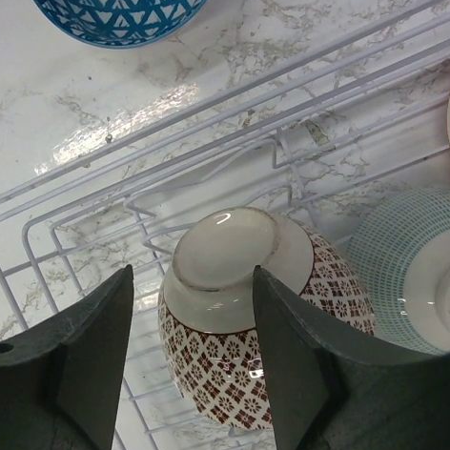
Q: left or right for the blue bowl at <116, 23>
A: Left.
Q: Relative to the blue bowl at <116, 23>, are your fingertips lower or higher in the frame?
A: Lower.
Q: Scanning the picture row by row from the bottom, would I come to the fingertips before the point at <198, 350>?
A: No.
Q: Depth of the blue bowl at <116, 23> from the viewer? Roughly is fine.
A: 24 cm.
